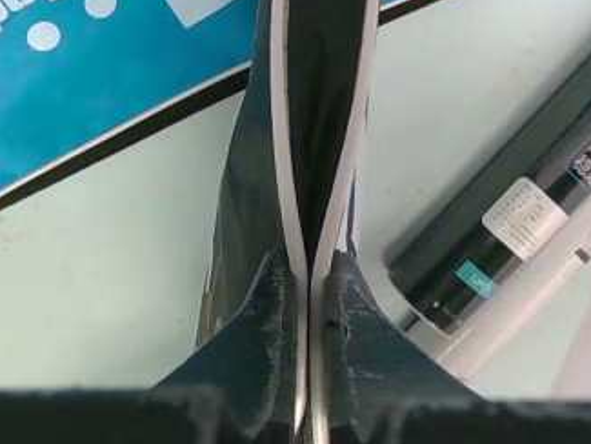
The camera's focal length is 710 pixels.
<question>Of the spot at pixel (104, 17) and the spot at pixel (10, 308), which sits deeper in the scene?</question>
<answer>The spot at pixel (10, 308).</answer>
<question>Of the spot at pixel (344, 71) and the spot at pixel (486, 282), which sits deeper in the scene?</question>
<answer>The spot at pixel (486, 282).</answer>
<question>Of the spot at pixel (393, 268) and the spot at pixel (68, 170), which sits deeper in the scene?</question>
<answer>The spot at pixel (393, 268).</answer>
<question>In this picture, how far from the camera is the spot at pixel (115, 186), in m?</question>
<answer>About 0.365 meters.</answer>
